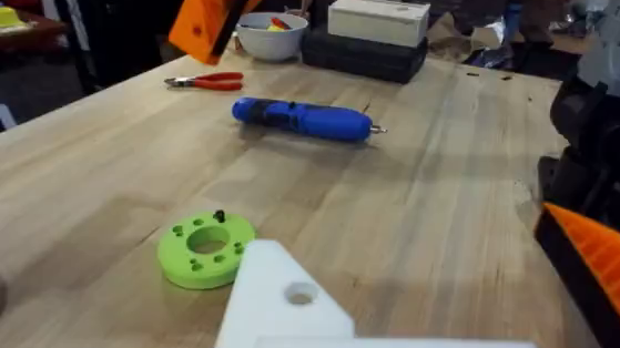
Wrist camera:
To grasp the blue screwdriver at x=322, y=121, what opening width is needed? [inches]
1.7 in
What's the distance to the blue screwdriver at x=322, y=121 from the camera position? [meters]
0.562 m
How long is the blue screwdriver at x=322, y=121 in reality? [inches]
9.0 in
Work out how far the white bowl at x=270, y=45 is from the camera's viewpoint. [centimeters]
79.9 cm
